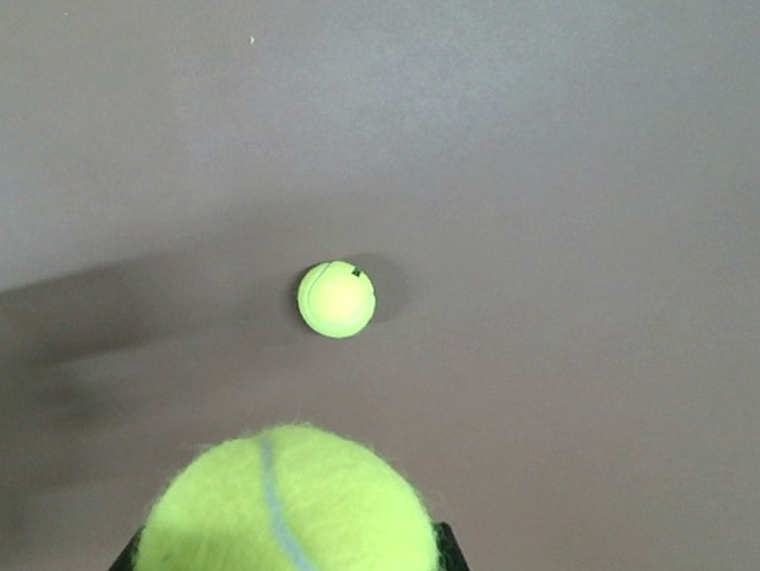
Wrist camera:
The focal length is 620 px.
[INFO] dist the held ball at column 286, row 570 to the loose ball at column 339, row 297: 42.2 cm.
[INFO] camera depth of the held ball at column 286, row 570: 10.8 cm.
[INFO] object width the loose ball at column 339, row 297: 6.8 cm.
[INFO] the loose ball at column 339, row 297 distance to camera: 52.5 cm.
